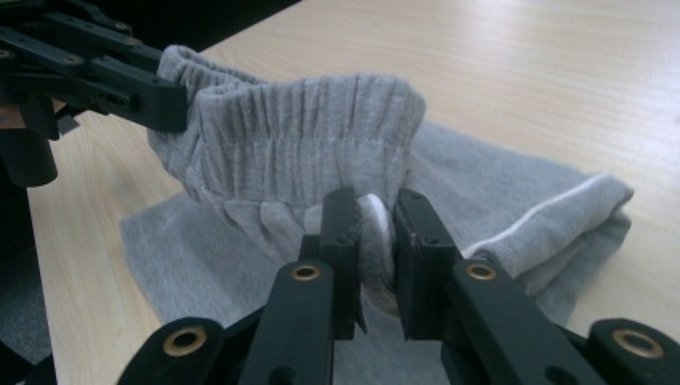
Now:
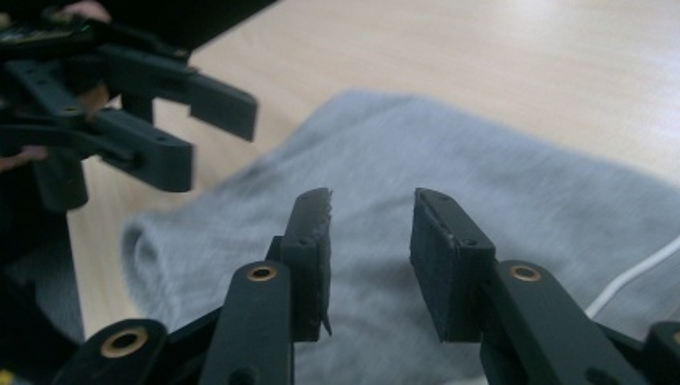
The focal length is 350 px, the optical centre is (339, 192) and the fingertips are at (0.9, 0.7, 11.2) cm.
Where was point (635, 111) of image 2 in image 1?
[573, 128]
